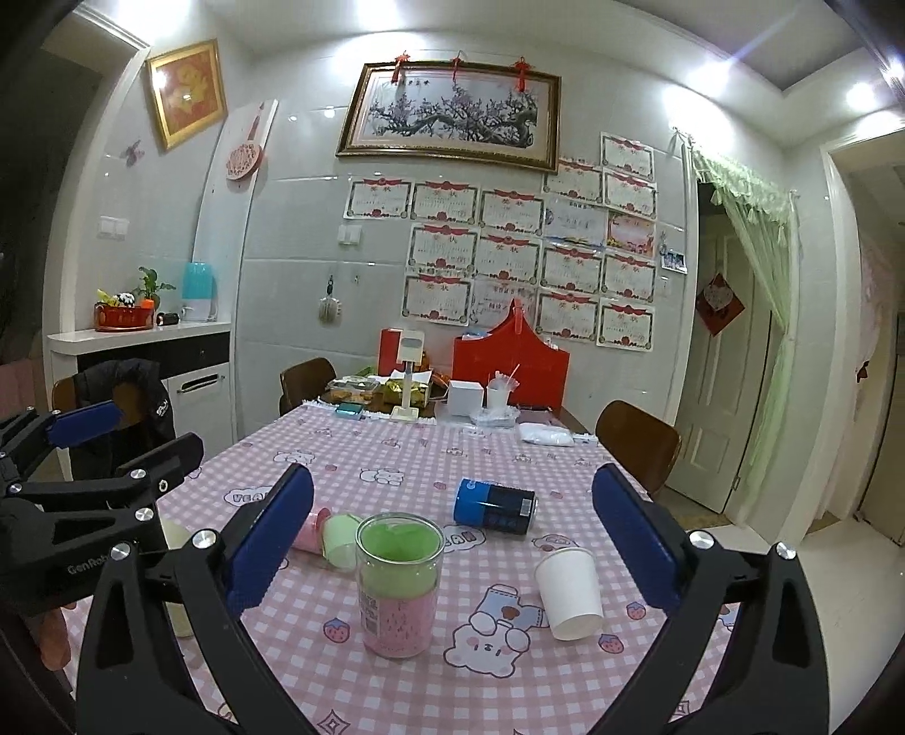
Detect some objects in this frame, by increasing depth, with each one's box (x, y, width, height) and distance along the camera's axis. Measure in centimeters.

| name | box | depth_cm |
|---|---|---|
| clear glass cup | [356, 512, 88, 146] | 25.6 |
| white paper cup | [535, 547, 69, 94] | 29.4 |
| pink paper cup | [292, 507, 39, 48] | 34.2 |
| green paper cup | [322, 513, 40, 58] | 34.7 |
| blue and black can | [454, 478, 82, 57] | 45.2 |
| brown chair | [595, 400, 86, 96] | 83.3 |
| white plastic packet | [518, 422, 56, 24] | 86.7 |
| white plastic packet | [469, 405, 51, 24] | 93.9 |
| white square box | [447, 380, 37, 37] | 102.7 |
| white paper cup | [486, 387, 24, 22] | 104.2 |
| brown chair | [279, 357, 58, 59] | 109.1 |
| framed blossom painting | [337, 61, 223, 111] | 124.7 |

